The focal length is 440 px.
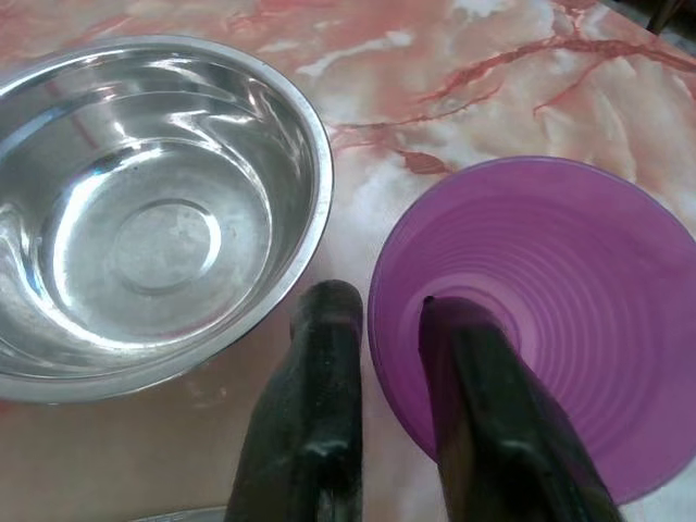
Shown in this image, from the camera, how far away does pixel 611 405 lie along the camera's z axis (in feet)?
0.394

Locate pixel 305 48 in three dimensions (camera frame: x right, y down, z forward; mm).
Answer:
(-27, -122, 254)

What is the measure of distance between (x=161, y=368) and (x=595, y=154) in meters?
0.222

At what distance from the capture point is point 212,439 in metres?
0.155

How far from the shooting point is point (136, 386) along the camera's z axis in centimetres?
11.9

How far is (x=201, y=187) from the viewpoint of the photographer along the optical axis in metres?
0.197

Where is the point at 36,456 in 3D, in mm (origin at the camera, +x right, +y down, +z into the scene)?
(-111, 71, 152)

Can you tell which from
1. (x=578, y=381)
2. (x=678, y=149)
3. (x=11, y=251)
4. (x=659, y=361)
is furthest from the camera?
(x=678, y=149)

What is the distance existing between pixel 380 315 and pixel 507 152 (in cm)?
15.2

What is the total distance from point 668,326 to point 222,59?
17.8 cm

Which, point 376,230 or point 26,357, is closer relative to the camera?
point 26,357

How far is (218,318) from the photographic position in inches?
6.72

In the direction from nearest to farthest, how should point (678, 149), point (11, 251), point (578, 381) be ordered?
point (578, 381), point (11, 251), point (678, 149)

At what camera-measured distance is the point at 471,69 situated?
250 millimetres

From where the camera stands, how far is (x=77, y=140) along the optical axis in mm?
183

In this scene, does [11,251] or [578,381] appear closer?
[578,381]

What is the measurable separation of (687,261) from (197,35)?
0.876 ft

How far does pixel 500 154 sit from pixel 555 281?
0.332 ft

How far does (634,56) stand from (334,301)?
274 mm

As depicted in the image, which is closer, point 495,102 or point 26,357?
point 26,357

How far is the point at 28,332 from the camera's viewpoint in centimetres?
14.8

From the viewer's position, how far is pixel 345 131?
22.5 cm

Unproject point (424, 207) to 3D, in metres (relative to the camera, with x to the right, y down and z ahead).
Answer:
(0.020, -0.013, 0.118)
